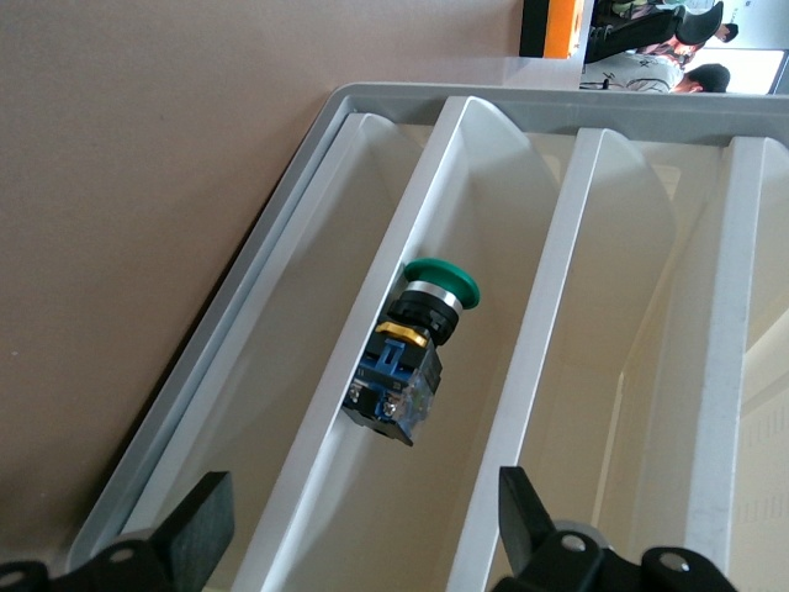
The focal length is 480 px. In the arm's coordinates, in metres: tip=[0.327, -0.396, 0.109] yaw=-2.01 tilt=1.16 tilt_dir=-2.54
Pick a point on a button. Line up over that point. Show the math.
Button: pixel (412, 358)
Going straight down, the gripper lands at: (303, 454)
Error right in the image ≈ 0.048 m
Error up in the image ≈ 0.017 m
Image right, in the arm's axes = (cos(yaw), sin(yaw)) = (cos(-2.01), sin(-2.01)) = (-0.425, -0.905)
Image up, in the arm's axes = (-sin(yaw), cos(yaw)) = (0.905, -0.425)
Move = error right · image right + error up · image up = 0.048 · (-0.425, -0.905) + 0.017 · (0.905, -0.425) = (-0.005, -0.051) m
New position = tip + move = (0.327, -0.396) + (-0.005, -0.051) = (0.322, -0.447) m
Length of the move = √((-0.005)² + (-0.051)²) = 0.051 m
Lined up before the move (within 0.02 m)? 0.051 ≥ 0.02, so no
